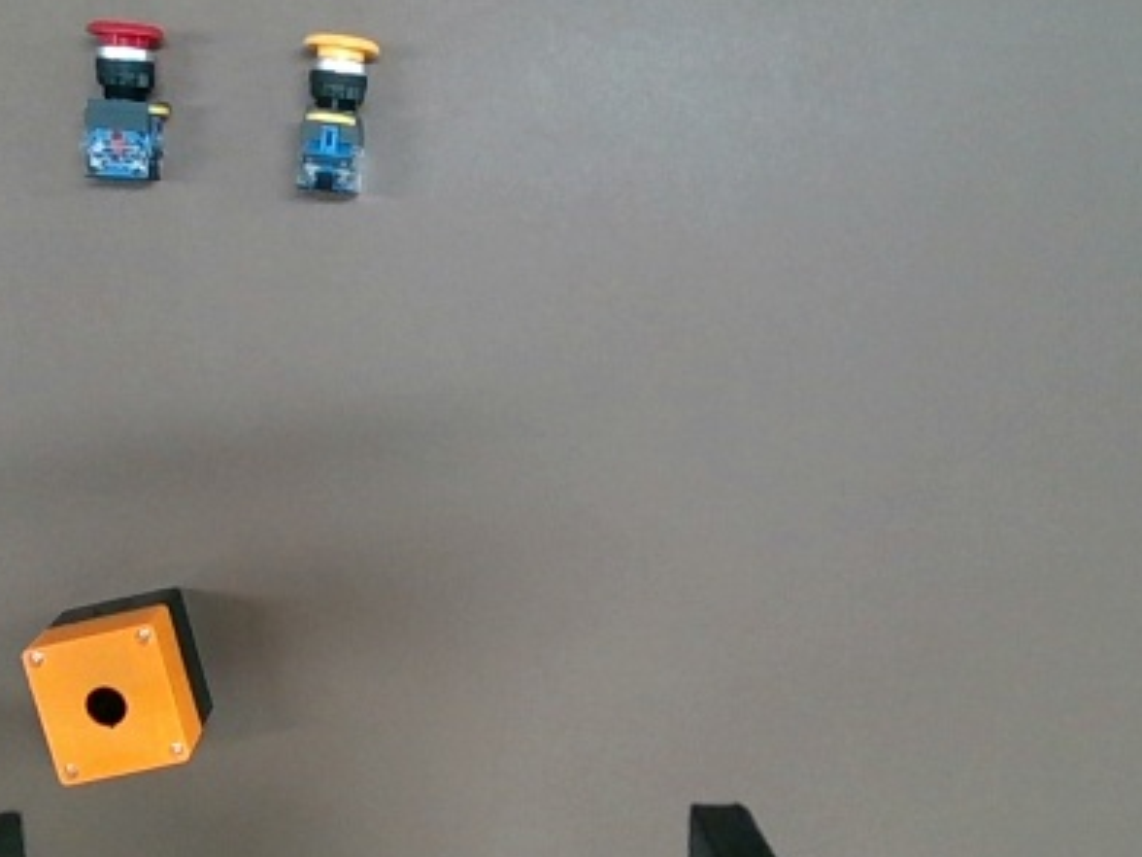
For grasp planning: is the width of the orange box seen at column 117, row 677 less than 200 mm? True or false?
true

If the red-capped button were slid to the orange box seen at column 117, row 677, which way would it move in the image, down or up?
down

Which direction must the orange box seen at column 117, row 677 be moved, horizontally, to be centred in the photograph?
right

Which side of the image should the red-capped button move toward to become horizontally centred?
right

